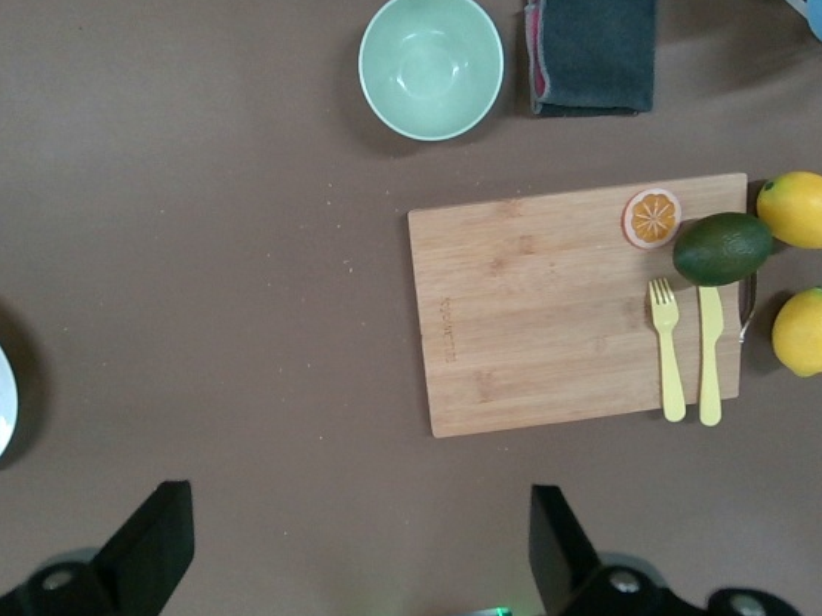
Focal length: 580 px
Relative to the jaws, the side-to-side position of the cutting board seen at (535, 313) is 14 cm to the right.
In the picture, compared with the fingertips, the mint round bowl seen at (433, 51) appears higher.
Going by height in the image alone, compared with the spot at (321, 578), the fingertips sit higher.
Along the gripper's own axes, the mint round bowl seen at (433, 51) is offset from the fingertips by 4 cm to the right, 23 cm up and 36 cm forward.
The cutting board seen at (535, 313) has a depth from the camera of 57 cm.
